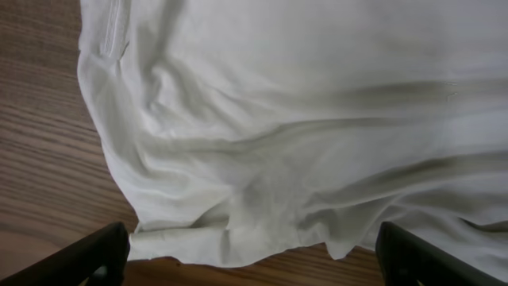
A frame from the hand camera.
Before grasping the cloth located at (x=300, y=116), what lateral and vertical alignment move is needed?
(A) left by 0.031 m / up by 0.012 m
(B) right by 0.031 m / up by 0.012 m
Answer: B
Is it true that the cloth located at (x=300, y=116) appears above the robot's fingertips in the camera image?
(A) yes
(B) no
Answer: A
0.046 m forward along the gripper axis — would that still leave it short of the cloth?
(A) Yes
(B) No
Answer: A
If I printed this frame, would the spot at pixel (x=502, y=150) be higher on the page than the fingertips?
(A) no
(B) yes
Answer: B
